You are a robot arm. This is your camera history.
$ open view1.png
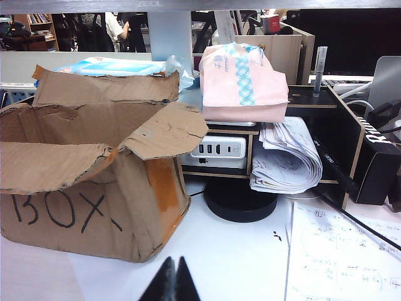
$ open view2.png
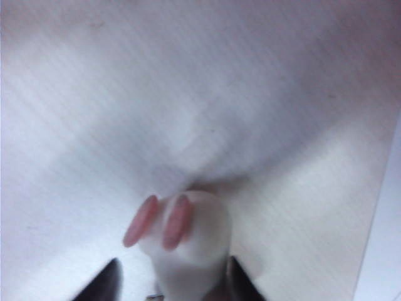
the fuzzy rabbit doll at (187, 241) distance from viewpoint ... 87 millimeters.
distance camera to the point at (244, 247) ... 130 millimeters.
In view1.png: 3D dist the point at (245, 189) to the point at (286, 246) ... 95 millimeters.
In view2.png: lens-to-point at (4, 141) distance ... 107 millimeters.
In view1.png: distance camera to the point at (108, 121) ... 350 millimeters.
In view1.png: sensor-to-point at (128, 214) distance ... 279 millimeters.
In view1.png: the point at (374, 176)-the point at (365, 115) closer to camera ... The point at (374, 176).
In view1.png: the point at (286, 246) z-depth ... 330 millimeters.
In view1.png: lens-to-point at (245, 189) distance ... 397 millimeters.
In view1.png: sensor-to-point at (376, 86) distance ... 537 millimeters.
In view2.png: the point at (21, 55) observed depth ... 99 millimeters.
